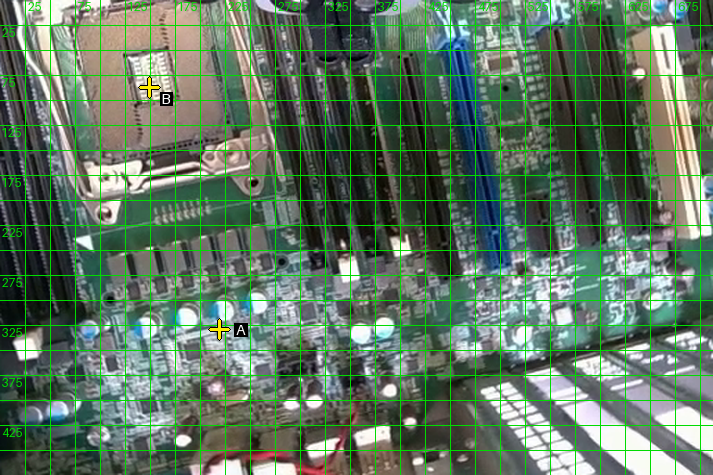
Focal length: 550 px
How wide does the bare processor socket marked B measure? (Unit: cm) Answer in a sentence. The span of the bare processor socket marked B from edge to edge is 4.8 centimeters.
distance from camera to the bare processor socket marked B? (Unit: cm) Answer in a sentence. The camera is separated from the bare processor socket marked B by 20.5 centimeters.
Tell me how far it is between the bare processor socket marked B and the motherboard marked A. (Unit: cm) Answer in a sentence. The direct distance between the bare processor socket marked B and the motherboard marked A works out to 9.6 centimeters.
